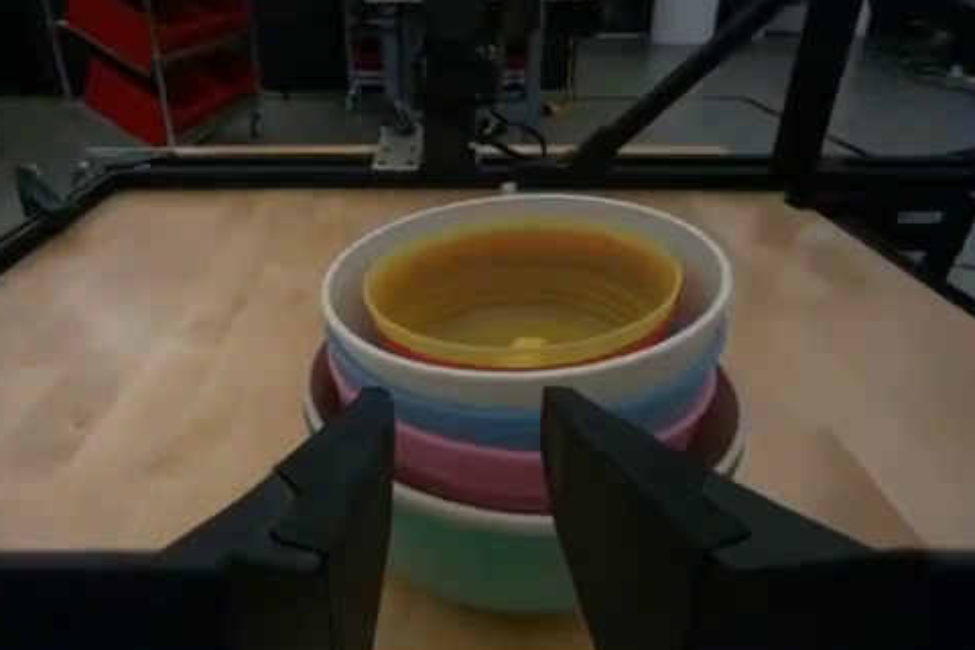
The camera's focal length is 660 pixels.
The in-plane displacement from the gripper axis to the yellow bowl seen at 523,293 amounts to 4 centimeters right and 4 centimeters down.
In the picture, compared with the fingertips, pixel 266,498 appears lower.
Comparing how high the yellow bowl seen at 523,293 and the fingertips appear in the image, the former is higher.
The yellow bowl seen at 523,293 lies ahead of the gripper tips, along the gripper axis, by 19 centimeters.
